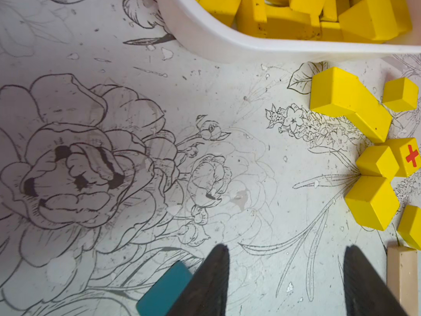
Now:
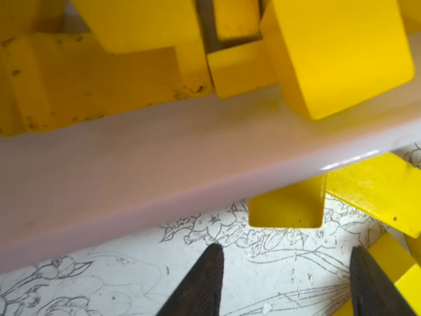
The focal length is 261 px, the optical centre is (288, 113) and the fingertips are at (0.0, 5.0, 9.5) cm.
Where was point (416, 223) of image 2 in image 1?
[383, 133]
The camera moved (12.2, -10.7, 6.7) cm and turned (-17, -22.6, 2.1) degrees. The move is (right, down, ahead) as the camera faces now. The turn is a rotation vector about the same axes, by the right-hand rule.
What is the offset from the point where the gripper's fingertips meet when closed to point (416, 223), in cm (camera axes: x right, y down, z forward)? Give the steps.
Match in image 1: (383, 133)
Lens distortion: small
Without the rotation = (383, 133) rotated by (17, 22.6, -2.1) degrees = (533, 41)
Parallax in y = 41 - 223 = -182 px
Pixels from centre = 41 - 113 = -72 px
Depth = (focal length · move down - pixels from centre · move ahead) / parallax = (261 · (-10.7) - (-72) · 6.7) / (-182) = (-2792.7 - (-482.4)) / (-182) = -2310.3 / (-182) = 12.7 cm
Right of the camera ≈ 6.3 cm
Down from the camera ≈ 5.0 cm
Offset = (right, down, depth) - fingertips = (6.3, 5.0, 12.7) - (0.0, 5.0, 9.5) = (6.3, 0.0, 3.2) cm
Would the fingertips close on that exact spot? no
